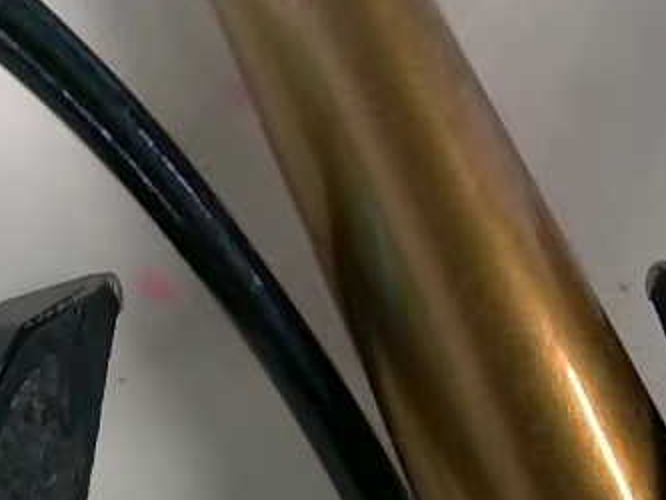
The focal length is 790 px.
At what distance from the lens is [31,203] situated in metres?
0.120

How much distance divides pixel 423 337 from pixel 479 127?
0.96 inches

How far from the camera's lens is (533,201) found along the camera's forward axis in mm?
86

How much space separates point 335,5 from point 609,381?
5.1 centimetres

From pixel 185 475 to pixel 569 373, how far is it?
0.052 m

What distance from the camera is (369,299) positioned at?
8.7 cm

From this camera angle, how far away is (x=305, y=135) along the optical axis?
0.092 m

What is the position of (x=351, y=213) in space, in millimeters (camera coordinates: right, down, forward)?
(2, -4, 88)

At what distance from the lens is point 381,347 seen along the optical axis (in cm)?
8.6

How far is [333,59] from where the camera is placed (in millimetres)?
90

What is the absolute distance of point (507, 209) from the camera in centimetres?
8.4

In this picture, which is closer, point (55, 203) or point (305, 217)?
point (305, 217)

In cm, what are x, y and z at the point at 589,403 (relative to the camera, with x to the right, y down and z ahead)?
(2.4, 1.4, 7.6)

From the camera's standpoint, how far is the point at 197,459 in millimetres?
103

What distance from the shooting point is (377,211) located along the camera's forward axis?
0.086 m

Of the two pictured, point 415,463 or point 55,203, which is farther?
point 55,203

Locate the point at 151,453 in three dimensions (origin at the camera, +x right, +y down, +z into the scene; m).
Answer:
(-0.024, 0.026, 0.103)

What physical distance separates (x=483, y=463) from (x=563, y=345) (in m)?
0.014

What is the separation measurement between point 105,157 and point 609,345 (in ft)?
0.182

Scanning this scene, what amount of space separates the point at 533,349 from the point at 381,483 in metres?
0.023

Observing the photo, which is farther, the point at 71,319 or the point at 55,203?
the point at 55,203
